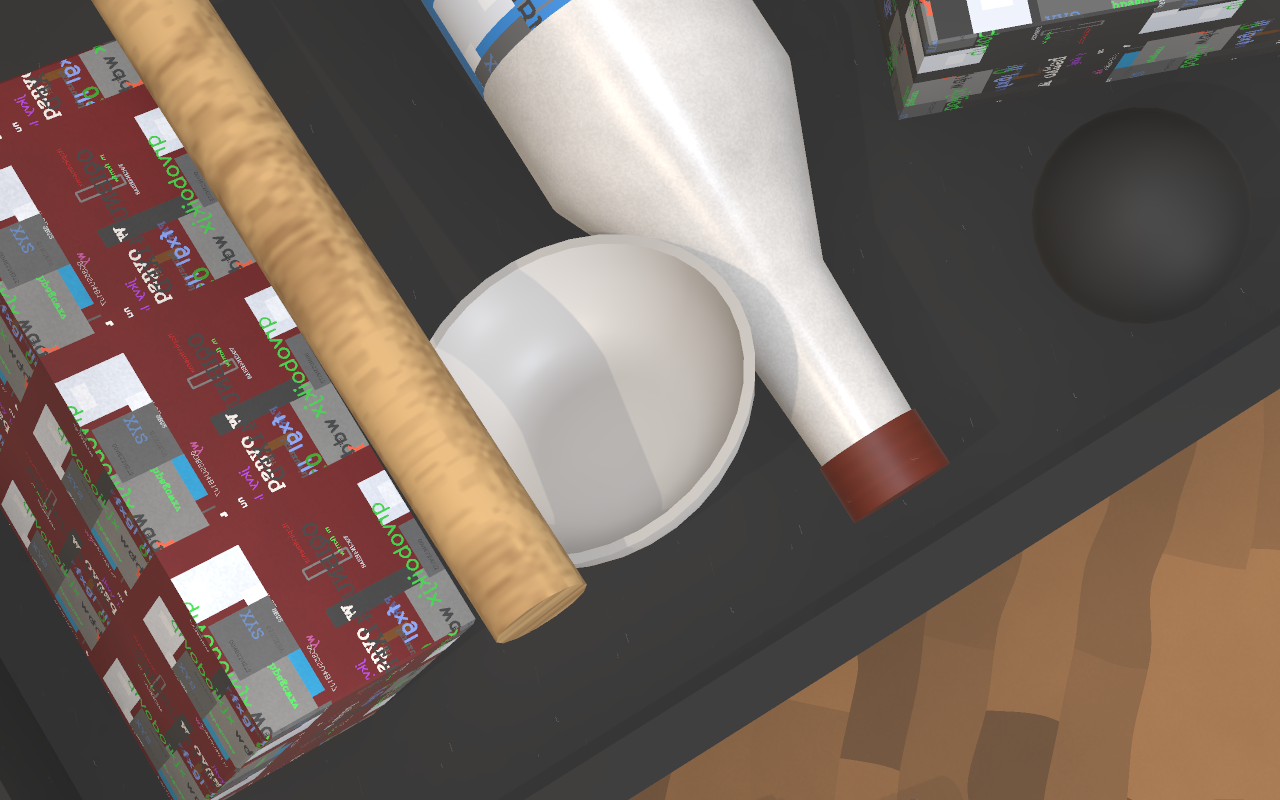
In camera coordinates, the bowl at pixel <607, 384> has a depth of 62.9 cm.
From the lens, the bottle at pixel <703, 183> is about 60.8 cm away.
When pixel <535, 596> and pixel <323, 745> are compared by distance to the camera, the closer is pixel <535, 596>.
